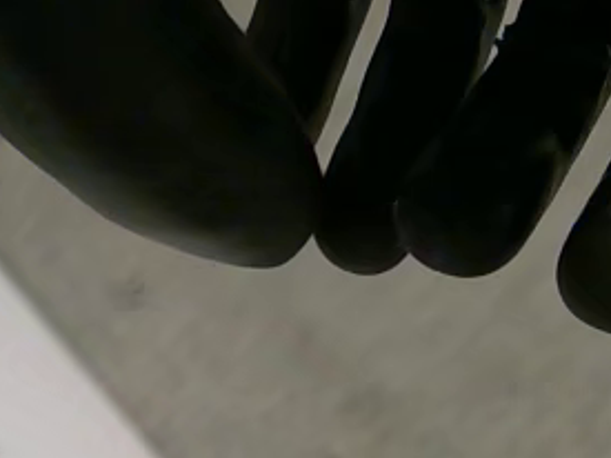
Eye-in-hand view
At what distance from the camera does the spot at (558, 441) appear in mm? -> 632 mm
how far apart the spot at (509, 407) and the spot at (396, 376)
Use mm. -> 88 mm
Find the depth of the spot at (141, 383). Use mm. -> 693 mm
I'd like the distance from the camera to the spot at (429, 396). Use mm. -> 650 mm
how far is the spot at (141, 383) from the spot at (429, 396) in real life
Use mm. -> 228 mm
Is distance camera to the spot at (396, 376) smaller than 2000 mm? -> yes
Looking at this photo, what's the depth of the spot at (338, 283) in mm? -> 664 mm
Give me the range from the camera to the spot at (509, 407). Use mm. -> 639 mm
